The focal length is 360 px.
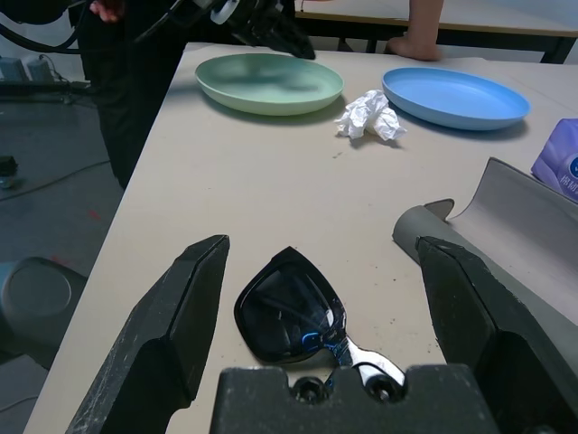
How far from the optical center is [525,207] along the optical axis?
9.80 inches

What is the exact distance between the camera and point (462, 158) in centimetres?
36.9

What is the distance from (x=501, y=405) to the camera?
0.076 metres

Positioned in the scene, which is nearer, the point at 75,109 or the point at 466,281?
the point at 466,281

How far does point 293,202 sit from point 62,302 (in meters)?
0.245

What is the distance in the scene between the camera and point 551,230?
238 mm

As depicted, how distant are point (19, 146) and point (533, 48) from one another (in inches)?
88.05

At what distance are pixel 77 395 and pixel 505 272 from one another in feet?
0.749

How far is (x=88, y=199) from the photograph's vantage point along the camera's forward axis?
4.762 ft

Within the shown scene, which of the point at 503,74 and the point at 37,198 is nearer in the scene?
the point at 503,74

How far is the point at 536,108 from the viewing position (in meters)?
0.521

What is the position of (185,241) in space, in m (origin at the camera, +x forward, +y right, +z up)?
(0.230, -0.065, -0.016)

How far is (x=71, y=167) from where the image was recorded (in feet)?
5.318

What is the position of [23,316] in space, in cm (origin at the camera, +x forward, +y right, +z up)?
(31.0, -23.3, -8.9)

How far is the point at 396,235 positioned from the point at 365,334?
0.281 ft

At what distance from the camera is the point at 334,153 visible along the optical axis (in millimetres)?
348

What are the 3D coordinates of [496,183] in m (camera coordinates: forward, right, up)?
(0.262, 0.156, 0.024)

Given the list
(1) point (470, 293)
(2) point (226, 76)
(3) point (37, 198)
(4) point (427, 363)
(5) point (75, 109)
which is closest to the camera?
(1) point (470, 293)

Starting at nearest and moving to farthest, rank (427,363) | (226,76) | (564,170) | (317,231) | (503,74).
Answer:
(427,363), (317,231), (564,170), (226,76), (503,74)

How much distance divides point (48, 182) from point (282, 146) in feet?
5.137

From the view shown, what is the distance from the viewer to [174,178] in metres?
0.285

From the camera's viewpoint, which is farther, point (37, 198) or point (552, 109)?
point (37, 198)

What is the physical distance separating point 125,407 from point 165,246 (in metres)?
0.169
